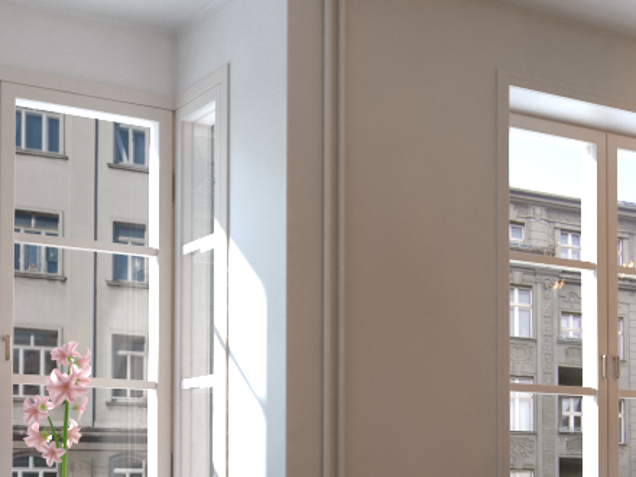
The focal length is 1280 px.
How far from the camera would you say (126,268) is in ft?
181

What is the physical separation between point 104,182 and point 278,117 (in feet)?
170

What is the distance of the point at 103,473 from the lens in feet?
174

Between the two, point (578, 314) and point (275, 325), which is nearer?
point (275, 325)

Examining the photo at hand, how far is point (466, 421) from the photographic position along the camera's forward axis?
15.2 feet

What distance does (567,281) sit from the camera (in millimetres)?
59778

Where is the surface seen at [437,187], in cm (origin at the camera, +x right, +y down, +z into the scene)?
(44, -18, 474)

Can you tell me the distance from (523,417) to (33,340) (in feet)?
71.8

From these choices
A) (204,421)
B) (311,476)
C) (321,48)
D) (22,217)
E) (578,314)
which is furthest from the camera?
(578,314)

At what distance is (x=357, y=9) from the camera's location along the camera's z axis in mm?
4689

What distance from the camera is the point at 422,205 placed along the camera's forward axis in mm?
4694

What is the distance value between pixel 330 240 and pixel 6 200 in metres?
1.30

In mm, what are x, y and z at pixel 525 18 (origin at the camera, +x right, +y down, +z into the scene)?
(802, -836, 5076)

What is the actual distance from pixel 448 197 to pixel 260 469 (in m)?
1.22

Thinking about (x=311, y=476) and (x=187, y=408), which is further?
(x=187, y=408)

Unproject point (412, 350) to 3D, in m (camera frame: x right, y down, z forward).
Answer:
(0.34, 0.40, 4.57)

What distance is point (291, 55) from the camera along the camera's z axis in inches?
178

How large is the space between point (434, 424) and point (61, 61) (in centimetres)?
200

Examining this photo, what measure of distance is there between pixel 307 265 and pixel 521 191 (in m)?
56.8

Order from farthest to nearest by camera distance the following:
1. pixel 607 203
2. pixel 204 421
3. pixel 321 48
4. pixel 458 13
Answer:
pixel 204 421
pixel 607 203
pixel 458 13
pixel 321 48

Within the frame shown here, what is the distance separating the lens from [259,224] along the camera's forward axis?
4.59m

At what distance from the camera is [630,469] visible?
58165 millimetres

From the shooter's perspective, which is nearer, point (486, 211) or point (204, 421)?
point (486, 211)
